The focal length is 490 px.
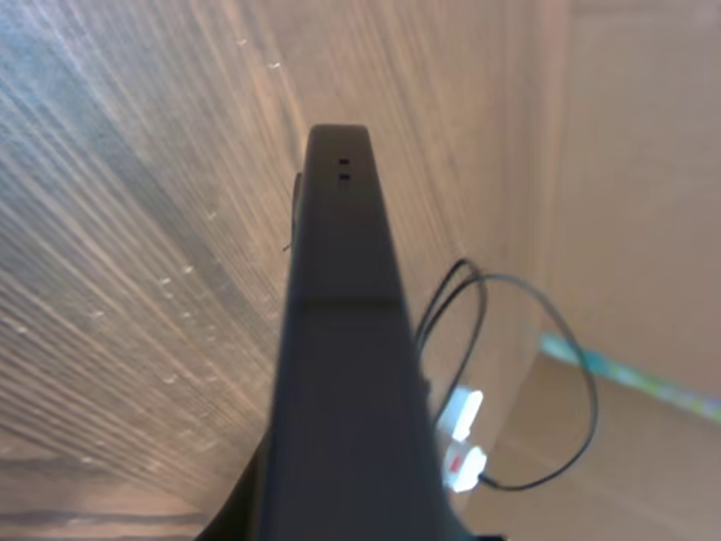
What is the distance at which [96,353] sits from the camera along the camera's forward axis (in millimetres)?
167

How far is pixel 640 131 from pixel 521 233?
17.0 centimetres

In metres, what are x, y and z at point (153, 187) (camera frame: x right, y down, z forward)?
(-0.072, -0.029, 0.165)

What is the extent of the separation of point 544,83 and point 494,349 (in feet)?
1.175

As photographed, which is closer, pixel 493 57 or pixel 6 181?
pixel 6 181

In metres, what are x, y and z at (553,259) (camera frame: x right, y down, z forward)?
(0.320, -0.019, 0.835)

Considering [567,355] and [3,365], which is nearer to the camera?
[3,365]

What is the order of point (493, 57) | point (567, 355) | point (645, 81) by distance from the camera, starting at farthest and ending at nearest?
point (567, 355) → point (645, 81) → point (493, 57)

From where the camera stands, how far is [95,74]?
0.137m

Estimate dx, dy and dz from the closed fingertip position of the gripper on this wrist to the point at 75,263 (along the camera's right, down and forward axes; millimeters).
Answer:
(-84, -36, 56)

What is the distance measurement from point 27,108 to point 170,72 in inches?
1.85

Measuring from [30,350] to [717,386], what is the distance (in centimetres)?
105.7

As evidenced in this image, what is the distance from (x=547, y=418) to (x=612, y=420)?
11.5 centimetres

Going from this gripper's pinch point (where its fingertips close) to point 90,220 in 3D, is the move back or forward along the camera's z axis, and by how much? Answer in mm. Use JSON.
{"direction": "forward", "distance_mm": 55}

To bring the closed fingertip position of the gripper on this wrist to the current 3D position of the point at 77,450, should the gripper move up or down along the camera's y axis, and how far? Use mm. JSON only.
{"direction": "down", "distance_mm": 33}

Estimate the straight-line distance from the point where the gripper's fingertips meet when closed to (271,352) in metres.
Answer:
0.163

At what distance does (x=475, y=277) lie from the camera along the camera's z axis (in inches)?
19.93

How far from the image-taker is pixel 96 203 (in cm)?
15.0

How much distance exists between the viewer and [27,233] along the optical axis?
0.135m

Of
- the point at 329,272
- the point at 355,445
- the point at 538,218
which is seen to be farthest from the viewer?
the point at 538,218

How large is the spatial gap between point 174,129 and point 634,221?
0.680 metres

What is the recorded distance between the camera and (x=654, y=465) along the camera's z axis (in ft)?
2.950

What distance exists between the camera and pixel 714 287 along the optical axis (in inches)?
27.87

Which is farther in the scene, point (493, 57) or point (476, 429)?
point (476, 429)

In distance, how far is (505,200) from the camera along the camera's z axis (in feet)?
1.663

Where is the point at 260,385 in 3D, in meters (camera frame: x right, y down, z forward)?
(-0.053, 0.061, 0.255)

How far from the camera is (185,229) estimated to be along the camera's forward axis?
182 millimetres
